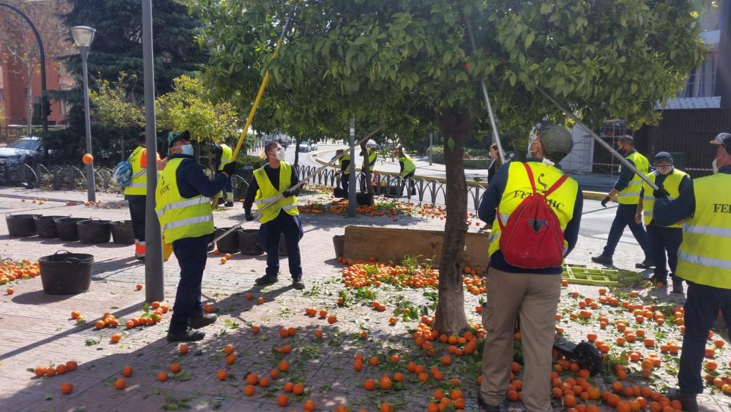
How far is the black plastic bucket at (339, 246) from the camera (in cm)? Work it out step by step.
Opposite edges: (338, 234), (338, 258)
Real size ≈ 37.9 cm
Size in the image = 258 − 234 = 24 px
Focal length ≈ 560 px
Depth = focal length × real size ÷ size in the image = 560 × 37.9 ÷ 24 = 884.3 cm
